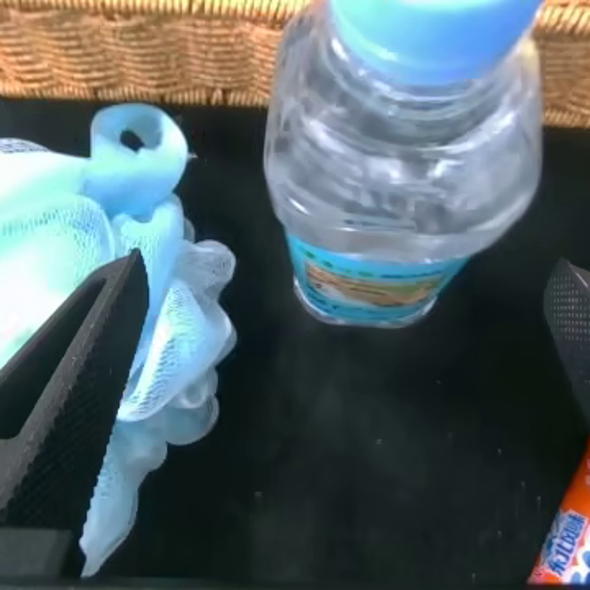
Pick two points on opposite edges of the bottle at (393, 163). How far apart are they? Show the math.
Physical span ≈ 6.0 cm
Edge pixels: (264, 163), (541, 163)
Apparent span = 541 - 264 = 277 px
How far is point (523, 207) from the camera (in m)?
0.116
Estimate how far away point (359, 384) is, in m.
0.220
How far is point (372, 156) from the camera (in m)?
0.103
